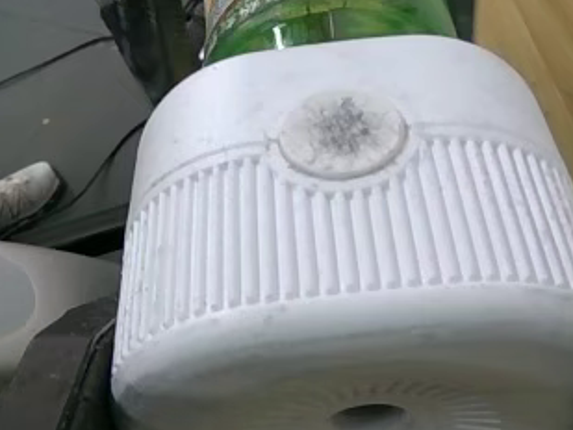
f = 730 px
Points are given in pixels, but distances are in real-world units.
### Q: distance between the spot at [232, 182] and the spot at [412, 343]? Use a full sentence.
Measured point to point, the spot at [232, 182] and the spot at [412, 343] are 2.5 cm apart.

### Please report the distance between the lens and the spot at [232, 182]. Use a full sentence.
From the viewpoint of this photo, the spot at [232, 182] is 7.5 cm away.

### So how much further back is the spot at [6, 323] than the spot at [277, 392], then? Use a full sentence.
From the camera, the spot at [6, 323] is more distant than the spot at [277, 392] by 30.5 cm.

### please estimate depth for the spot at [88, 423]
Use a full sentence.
Along the camera's viewing axis, the spot at [88, 423] is 7.0 cm out.

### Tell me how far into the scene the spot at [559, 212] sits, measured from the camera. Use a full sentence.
The estimated depth of the spot at [559, 212] from the camera is 7.6 cm.

